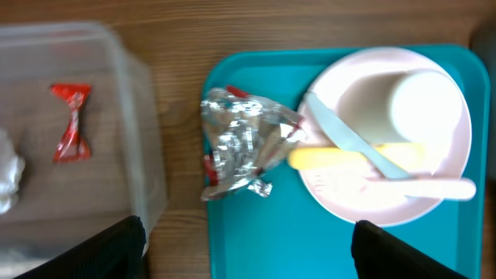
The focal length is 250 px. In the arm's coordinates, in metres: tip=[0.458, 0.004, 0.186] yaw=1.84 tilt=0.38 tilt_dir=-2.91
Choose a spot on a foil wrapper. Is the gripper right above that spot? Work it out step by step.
Foil wrapper: at (253, 132)
Where the gripper would land: (245, 163)
Offset right in the image ~ 0.008 m
Offset up in the image ~ 0.029 m
Image right, in the arm's axes = (cos(yaw), sin(yaw)) = (cos(1.84), sin(1.84)) = (-0.266, 0.964)
Image up, in the arm's axes = (-sin(yaw), cos(yaw)) = (-0.964, -0.266)
Move = offset right * image right + offset up * image up = 0.008 * (-0.266, 0.964) + 0.029 * (-0.964, -0.266) = (-0.030, 0.000) m
New position = tip + move = (0.458, 0.004) + (-0.030, 0.000) = (0.428, 0.004) m
Distance to move = sqrt((-0.030)**2 + 0.000**2) = 0.030 m
Lined up (within 0.02 m)? 0.030 >= 0.02, so no
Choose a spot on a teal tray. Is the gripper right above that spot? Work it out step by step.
Teal tray: at (280, 239)
Where the gripper would land: (245, 163)
Offset right in the image ~ 0.041 m
Offset up in the image ~ -0.096 m
Image right, in the arm's axes = (cos(yaw), sin(yaw)) = (cos(1.84), sin(1.84)) = (-0.266, 0.964)
Image up, in the arm's axes = (-sin(yaw), cos(yaw)) = (-0.964, -0.266)
Move = offset right * image right + offset up * image up = 0.041 * (-0.266, 0.964) + (-0.096) * (-0.964, -0.266) = (0.082, 0.065) m
New position = tip + move = (0.458, 0.004) + (0.082, 0.065) = (0.540, 0.069) m
Distance to move = sqrt(0.082**2 + 0.065**2) = 0.105 m
Lined up (within 0.02 m)? 0.105 >= 0.02, so no
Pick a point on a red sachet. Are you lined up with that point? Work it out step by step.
Red sachet: at (73, 148)
Where the gripper would land: (245, 163)
Offset right in the image ~ -0.192 m
Offset up in the image ~ 0.008 m
Image right, in the arm's axes = (cos(yaw), sin(yaw)) = (cos(1.84), sin(1.84)) = (-0.266, 0.964)
Image up, in the arm's axes = (-sin(yaw), cos(yaw)) = (-0.964, -0.266)
Move = offset right * image right + offset up * image up = -0.192 * (-0.266, 0.964) + 0.008 * (-0.964, -0.266) = (0.043, -0.187) m
New position = tip + move = (0.458, 0.004) + (0.043, -0.187) = (0.501, -0.183) m
Distance to move = sqrt(0.043**2 + (-0.187)**2) = 0.192 m
Lined up (within 0.02 m)? 0.192 >= 0.02, so no
